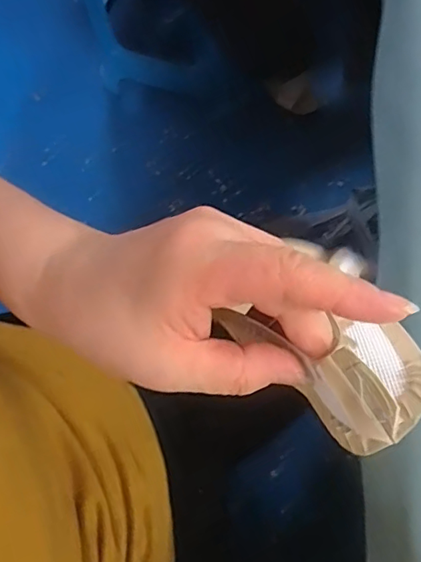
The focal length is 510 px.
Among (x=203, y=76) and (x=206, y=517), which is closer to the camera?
(x=206, y=517)

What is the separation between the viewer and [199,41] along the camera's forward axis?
1.052 metres

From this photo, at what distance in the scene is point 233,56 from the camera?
40.80 inches

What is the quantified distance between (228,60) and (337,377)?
3.253 ft

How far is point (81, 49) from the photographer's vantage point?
173.7 cm

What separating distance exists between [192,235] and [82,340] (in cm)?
5.7

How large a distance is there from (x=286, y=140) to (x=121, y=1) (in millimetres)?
553

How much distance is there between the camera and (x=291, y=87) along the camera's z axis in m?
1.094

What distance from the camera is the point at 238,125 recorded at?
3.841 ft

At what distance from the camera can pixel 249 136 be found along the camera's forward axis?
117.8 cm

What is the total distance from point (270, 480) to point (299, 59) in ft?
2.734

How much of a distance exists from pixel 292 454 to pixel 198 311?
0.856m

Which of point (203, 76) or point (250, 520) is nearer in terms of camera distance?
point (250, 520)

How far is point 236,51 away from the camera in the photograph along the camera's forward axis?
102.4cm

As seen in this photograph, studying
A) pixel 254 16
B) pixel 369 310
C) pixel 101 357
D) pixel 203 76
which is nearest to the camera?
pixel 369 310

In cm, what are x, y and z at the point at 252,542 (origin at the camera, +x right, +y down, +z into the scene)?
(8.2, 47.1, 98.5)

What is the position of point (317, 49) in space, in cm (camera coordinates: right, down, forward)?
(22.3, -48.2, 100.8)

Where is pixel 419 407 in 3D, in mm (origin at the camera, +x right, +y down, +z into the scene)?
(76, 45, 183)

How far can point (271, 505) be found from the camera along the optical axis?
0.981m

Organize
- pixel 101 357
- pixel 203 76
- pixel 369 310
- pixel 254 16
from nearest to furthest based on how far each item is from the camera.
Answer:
pixel 369 310 → pixel 101 357 → pixel 254 16 → pixel 203 76

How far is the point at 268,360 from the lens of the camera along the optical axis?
203 millimetres

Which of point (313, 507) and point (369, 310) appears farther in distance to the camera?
point (313, 507)
